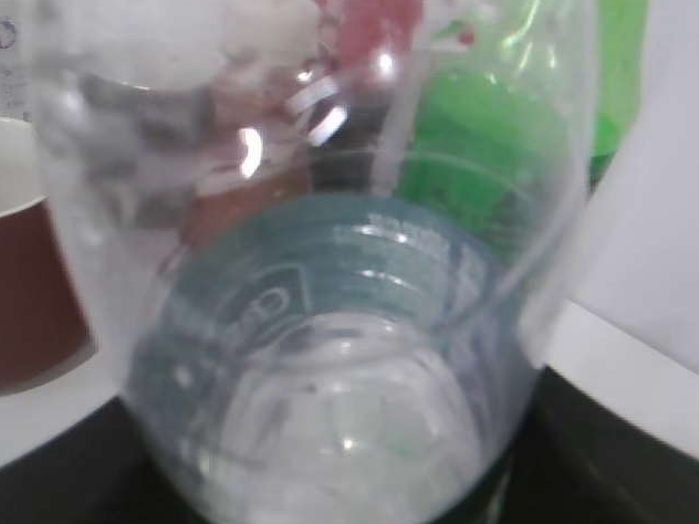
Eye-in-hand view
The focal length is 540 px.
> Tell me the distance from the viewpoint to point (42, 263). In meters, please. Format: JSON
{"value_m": 0.196}
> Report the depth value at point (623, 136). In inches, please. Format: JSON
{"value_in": 11.6}
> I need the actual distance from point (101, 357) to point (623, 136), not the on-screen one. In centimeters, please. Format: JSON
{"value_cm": 28.3}
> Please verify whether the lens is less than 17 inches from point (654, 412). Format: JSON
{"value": true}
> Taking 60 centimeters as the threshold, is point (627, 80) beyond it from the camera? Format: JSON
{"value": false}
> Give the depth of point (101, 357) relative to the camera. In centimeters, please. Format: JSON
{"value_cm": 23.4}
